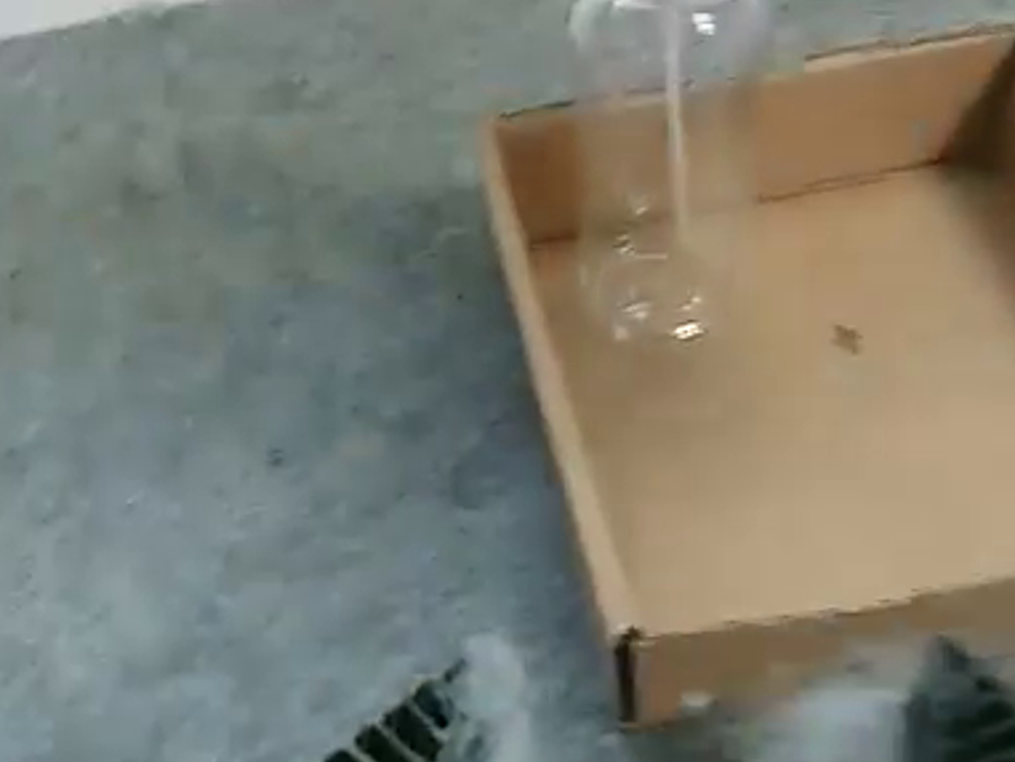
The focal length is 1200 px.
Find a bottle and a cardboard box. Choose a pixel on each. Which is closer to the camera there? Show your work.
Bottle: pixel (670, 22), depth ≈ 24.1 cm
Cardboard box: pixel (995, 408), depth ≈ 29.1 cm
Compare the depths: 24.1 < 29.1
Closer: bottle
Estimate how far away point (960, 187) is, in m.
0.333
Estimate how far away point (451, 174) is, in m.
0.355
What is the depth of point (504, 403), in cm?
30.5
